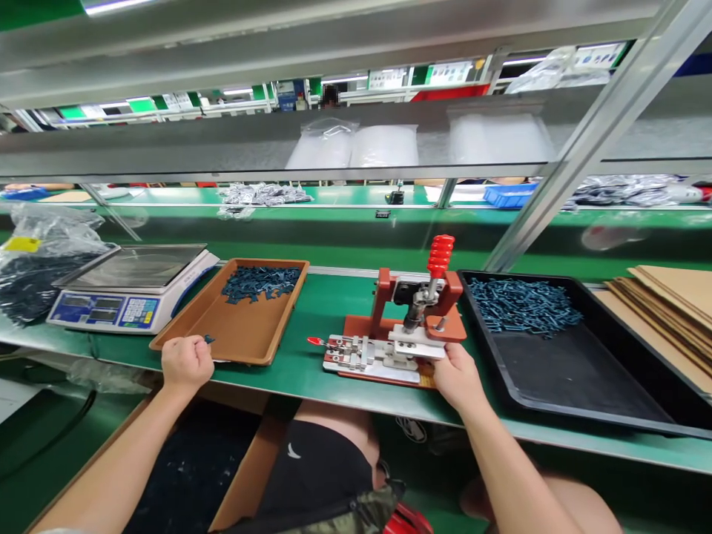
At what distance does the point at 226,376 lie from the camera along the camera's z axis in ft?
1.368

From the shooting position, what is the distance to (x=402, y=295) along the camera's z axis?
358mm

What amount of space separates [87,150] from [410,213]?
1.291m

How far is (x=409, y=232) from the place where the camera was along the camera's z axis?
1.430 meters

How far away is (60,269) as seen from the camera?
1.709 ft

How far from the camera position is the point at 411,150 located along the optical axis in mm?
499

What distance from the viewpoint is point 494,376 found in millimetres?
425

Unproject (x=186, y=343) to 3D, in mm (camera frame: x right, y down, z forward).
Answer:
(-294, 176, 359)

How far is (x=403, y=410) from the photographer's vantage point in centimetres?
39.9

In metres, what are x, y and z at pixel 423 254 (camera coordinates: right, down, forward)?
(0.402, -0.099, 1.525)

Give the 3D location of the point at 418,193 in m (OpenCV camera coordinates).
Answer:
(0.363, -0.579, 1.471)

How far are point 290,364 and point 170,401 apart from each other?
20.5cm

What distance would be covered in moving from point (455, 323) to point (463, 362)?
0.074 meters

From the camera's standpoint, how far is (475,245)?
1558 mm

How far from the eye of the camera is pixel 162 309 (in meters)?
0.473
